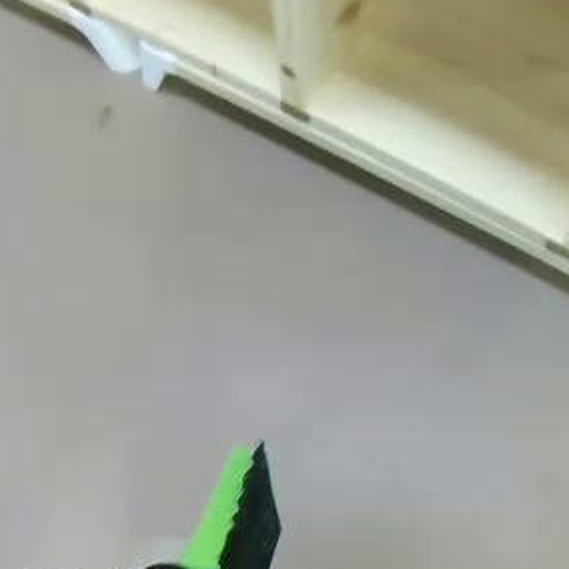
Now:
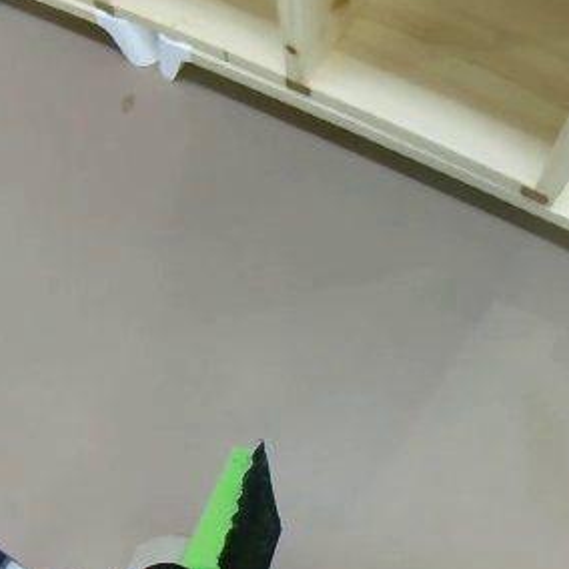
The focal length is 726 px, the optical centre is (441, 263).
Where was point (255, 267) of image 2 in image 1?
[240, 315]
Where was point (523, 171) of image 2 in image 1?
[551, 223]
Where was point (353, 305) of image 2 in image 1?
[350, 363]
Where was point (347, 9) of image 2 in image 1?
[355, 23]
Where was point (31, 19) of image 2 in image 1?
[3, 12]
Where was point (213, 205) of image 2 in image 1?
[195, 240]
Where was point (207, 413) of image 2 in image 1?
[184, 480]
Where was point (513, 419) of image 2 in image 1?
[524, 498]
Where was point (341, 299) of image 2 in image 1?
[337, 356]
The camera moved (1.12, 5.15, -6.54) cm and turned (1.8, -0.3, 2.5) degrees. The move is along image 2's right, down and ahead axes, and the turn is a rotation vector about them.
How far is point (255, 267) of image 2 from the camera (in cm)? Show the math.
Match in image 1: (240, 315)
Lens distortion: small
Without the rotation = (240, 315) rotated by (-1.8, 0.3, -2.5) degrees = (246, 347)
Parallax in y = 347 - 267 = 80 px
Pixels from centre = 347 - 263 = 84 px
Depth = (focal length × move down - pixels from centre × move ahead) / parallax = (726 × 5.15 - 84 × (-6.54)) / 80 = (3738.9 - (-549.36)) / 80 = 4288.26 / 80 = 53.6 cm
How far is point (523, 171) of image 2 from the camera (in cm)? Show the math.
Match in image 1: (551, 223)
Lens distortion: small
Without the rotation = (551, 223) rotated by (-1.8, 0.3, -2.5) degrees = (553, 241)
Parallax in y = 241 - 171 = 70 px
Pixels from centre = 241 - 263 = -22 px
Depth = (focal length × move down - pixels from centre × move ahead) / parallax = (726 × 5.15 - (-22) × (-6.54)) / 70 = (3738.9 - 143.88) / 70 = 3595.02 / 70 = 51.4 cm
